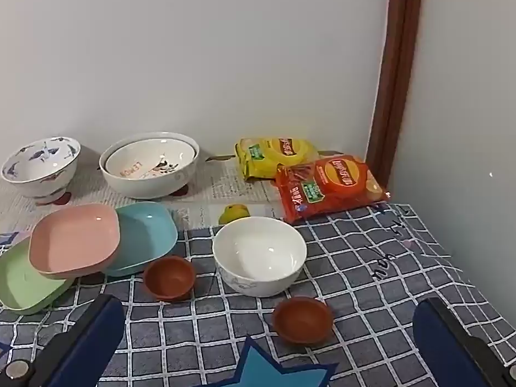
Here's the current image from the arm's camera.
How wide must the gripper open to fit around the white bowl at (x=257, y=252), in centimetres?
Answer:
12.0 cm.
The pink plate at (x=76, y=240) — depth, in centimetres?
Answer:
45.5 cm.
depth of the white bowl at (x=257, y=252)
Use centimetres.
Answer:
48.4 cm.
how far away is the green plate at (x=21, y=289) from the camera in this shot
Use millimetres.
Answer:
402 mm.
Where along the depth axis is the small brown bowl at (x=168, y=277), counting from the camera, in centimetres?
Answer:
44.4 cm.
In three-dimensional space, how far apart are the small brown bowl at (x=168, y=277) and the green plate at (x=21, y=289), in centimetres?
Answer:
24.2 cm.
